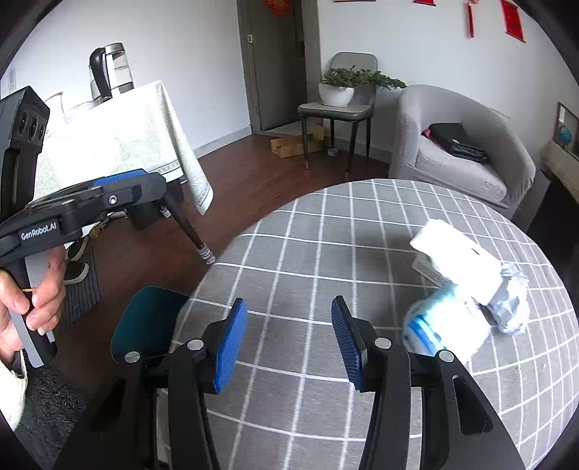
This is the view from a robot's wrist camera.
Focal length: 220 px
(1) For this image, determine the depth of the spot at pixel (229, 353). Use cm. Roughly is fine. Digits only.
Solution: 8
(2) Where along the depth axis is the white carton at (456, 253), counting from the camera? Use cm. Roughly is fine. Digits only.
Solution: 12
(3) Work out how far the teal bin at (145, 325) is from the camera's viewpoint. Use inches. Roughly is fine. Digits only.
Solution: 19
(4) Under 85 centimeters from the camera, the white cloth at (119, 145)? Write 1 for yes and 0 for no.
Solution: 1
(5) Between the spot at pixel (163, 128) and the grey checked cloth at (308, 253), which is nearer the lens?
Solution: grey checked cloth at (308, 253)
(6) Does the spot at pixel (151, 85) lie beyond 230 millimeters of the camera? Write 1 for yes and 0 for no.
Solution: 1
